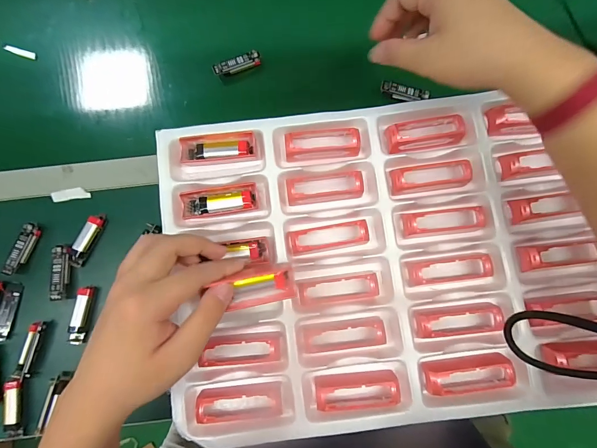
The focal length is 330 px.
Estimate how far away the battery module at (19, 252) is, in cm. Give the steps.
Edges: (36, 223), (9, 275)
Physical size: about 7.5 cm
Size in the image = sqrt((36 - 9)^2 + (275 - 223)^2) = 59 px
Depth = focal length * physical size / size in the image = 330 * 7.5 / 59 = 41.9 cm
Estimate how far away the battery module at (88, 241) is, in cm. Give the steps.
Edges: (100, 214), (72, 265)
Physical size: about 7.5 cm
Size in the image = sqrt((100 - 72)^2 + (265 - 214)^2) = 58 px
Depth = focal length * physical size / size in the image = 330 * 7.5 / 58 = 42.7 cm
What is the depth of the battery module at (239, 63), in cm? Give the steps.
Edges: (214, 72), (260, 55)
Physical size: about 7.0 cm
Size in the image = sqrt((260 - 214)^2 + (72 - 55)^2) = 49 px
Depth = focal length * physical size / size in the image = 330 * 7.0 / 49 = 47.1 cm
